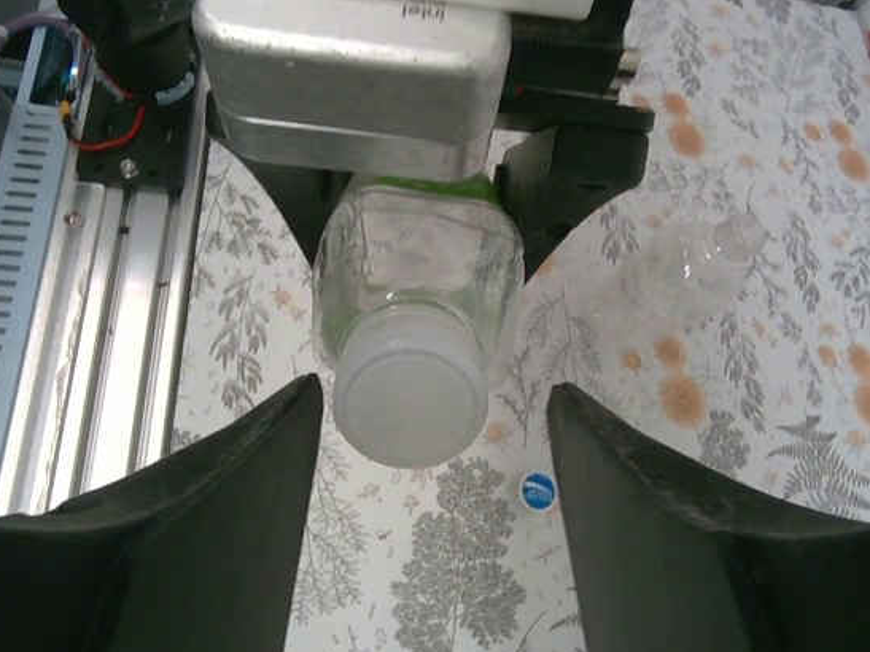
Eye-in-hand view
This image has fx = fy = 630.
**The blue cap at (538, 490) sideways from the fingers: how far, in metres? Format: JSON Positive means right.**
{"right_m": 0.068}

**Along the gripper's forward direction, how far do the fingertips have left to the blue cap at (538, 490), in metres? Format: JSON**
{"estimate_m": 0.104}

